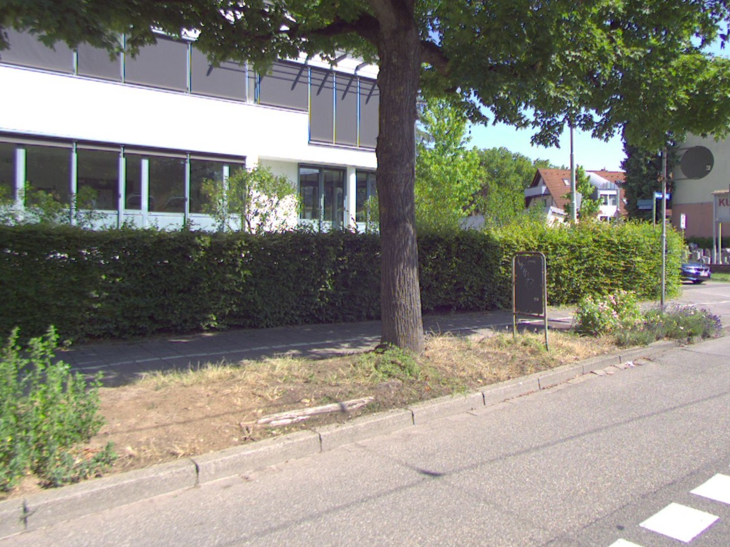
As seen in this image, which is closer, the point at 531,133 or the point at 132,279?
the point at 132,279

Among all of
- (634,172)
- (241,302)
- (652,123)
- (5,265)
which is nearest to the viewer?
(5,265)

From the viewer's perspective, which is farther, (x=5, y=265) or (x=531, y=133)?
(x=531, y=133)

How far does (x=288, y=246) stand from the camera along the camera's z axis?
949 cm

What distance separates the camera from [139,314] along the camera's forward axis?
27.2 feet

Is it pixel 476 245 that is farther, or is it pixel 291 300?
pixel 476 245

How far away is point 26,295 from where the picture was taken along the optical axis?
25.1 feet

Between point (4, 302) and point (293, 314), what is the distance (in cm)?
414

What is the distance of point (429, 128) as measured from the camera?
2583cm

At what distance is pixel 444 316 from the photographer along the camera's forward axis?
11.4 m

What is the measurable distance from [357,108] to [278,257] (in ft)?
12.6

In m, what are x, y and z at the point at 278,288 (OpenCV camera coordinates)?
(-1.41, 0.22, 9.48)

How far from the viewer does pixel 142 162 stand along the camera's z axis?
19083mm

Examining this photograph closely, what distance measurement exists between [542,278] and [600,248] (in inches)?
81.9

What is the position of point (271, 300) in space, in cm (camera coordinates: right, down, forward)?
(-153, 42, 949)

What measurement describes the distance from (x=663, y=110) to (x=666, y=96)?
0.74 ft

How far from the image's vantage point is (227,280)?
29.5 feet

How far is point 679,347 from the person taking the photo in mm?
8733

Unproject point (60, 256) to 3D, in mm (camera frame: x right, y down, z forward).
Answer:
(-4032, -227, 7701)

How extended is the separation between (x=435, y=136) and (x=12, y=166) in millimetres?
16554

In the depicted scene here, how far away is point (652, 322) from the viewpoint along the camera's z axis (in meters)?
9.14

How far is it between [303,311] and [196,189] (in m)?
6.34

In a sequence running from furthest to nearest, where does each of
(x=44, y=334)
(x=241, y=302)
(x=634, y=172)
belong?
(x=634, y=172) > (x=241, y=302) > (x=44, y=334)
